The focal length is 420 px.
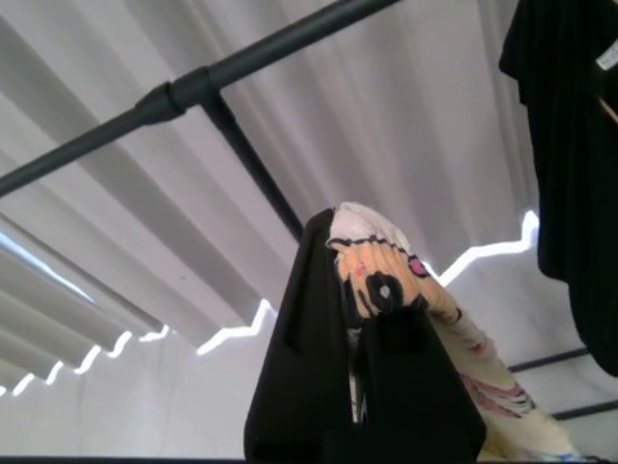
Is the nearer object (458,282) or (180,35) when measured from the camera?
(180,35)

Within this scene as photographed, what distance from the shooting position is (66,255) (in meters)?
1.27

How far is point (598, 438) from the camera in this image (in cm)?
96.9

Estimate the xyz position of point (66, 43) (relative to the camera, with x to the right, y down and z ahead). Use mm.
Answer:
(-458, -357, 777)

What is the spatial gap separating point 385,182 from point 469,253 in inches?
16.56

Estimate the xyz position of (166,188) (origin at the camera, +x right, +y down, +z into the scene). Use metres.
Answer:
(-0.377, -0.113, 1.102)

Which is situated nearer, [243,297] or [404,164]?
[404,164]

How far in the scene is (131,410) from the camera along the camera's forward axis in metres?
1.54

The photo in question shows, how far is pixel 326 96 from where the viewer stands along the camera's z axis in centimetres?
95.7

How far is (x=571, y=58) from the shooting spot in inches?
18.49

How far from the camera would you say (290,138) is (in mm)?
1041

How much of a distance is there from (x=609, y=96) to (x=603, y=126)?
0.130ft

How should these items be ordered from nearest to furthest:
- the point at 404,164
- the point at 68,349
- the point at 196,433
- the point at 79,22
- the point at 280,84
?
1. the point at 79,22
2. the point at 280,84
3. the point at 404,164
4. the point at 196,433
5. the point at 68,349

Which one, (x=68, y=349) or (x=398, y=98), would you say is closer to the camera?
(x=398, y=98)

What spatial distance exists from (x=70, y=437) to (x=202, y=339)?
63.7 centimetres

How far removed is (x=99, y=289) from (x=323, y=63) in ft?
3.62

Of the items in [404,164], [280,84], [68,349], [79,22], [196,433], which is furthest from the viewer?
[68,349]

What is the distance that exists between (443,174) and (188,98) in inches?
36.51

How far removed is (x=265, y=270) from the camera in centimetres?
139.7

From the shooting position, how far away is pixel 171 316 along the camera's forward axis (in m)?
1.54

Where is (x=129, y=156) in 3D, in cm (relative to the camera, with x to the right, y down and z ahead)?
(-44.2, -18.5, 102.0)

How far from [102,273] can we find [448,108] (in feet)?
3.80

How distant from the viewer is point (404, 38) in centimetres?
86.9
